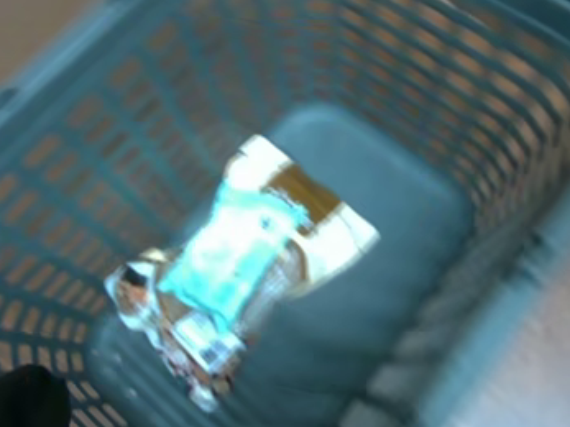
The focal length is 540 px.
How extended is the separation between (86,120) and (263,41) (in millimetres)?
175

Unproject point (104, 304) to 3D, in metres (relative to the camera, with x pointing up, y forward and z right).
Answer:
(-0.083, 0.499, -0.165)

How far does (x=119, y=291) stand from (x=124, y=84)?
0.193 meters

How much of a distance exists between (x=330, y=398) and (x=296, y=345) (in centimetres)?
5.5

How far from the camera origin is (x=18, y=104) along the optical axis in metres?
0.311

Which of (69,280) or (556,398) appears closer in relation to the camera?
(69,280)

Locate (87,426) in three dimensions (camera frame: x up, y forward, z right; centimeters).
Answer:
(-15.9, 40.7, -14.7)

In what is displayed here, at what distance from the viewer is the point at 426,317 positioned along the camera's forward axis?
0.414 m

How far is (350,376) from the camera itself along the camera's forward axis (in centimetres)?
47.3

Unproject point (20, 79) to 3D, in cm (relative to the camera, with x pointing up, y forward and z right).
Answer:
(7.7, 31.2, -15.1)

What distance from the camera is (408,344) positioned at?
406 millimetres

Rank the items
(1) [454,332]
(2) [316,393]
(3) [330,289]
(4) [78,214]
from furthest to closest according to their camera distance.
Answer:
(3) [330,289], (2) [316,393], (4) [78,214], (1) [454,332]

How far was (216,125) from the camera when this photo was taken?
481 mm

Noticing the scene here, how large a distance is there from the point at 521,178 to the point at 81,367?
40.3 cm

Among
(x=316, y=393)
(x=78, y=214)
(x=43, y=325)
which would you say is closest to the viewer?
(x=78, y=214)

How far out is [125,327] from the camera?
1.660ft

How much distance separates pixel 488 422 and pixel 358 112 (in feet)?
1.052

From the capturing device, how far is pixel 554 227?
246mm

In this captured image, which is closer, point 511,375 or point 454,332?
point 454,332

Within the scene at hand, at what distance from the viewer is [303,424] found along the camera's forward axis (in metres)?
0.464

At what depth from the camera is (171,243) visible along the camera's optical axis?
524 millimetres

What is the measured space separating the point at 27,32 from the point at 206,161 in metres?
0.311

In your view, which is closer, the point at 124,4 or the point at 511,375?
the point at 124,4
